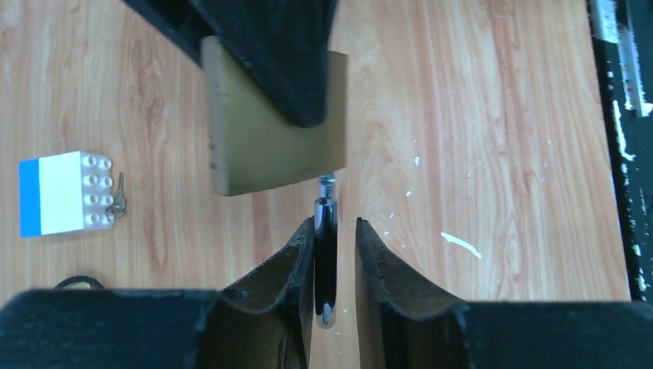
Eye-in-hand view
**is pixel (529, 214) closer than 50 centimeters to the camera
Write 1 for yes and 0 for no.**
1

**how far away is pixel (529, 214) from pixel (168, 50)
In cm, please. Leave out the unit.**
33

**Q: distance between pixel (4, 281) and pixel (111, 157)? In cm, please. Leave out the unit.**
15

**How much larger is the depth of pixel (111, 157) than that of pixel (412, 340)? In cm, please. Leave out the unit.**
28

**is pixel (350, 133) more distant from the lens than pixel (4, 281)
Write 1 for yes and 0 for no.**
0

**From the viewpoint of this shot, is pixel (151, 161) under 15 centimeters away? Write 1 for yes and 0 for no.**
0

